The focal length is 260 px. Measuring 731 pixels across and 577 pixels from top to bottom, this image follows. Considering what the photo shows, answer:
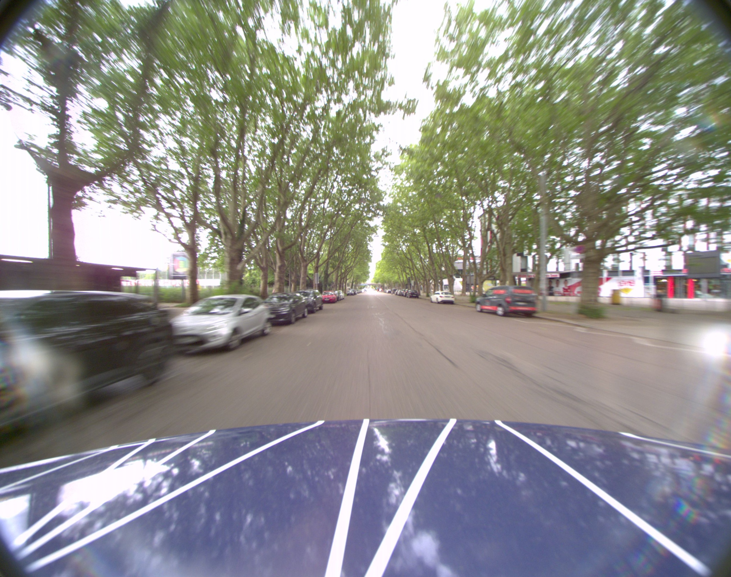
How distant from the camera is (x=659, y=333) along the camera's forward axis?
31.5ft

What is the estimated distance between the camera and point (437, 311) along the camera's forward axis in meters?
18.5

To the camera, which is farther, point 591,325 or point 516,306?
point 516,306

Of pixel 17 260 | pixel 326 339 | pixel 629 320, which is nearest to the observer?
pixel 326 339

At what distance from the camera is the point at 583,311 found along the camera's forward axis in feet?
42.7

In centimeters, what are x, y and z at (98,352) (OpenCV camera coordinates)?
(-363, 82, 346)

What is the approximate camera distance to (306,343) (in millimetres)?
8275

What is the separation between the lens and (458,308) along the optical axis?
70.3 feet

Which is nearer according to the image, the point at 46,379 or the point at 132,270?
the point at 46,379

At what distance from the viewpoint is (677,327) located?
1071 centimetres

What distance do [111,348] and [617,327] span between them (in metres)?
16.3

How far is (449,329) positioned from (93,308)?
977 centimetres

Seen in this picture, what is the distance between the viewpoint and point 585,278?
1299 cm

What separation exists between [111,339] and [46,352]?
29.7 inches

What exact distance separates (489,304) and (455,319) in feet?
13.2

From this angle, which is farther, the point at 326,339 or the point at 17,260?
the point at 17,260

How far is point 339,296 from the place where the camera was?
113 feet

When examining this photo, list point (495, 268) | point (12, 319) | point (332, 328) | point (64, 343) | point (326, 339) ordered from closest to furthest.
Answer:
point (12, 319)
point (64, 343)
point (326, 339)
point (332, 328)
point (495, 268)

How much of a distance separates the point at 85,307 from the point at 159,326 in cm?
113

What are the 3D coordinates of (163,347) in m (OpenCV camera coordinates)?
(-3.79, 1.05, 4.78)

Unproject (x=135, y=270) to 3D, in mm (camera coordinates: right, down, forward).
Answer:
(-20812, -1901, 23080)

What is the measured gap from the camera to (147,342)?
4276 millimetres

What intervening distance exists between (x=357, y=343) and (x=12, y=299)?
23.5 m
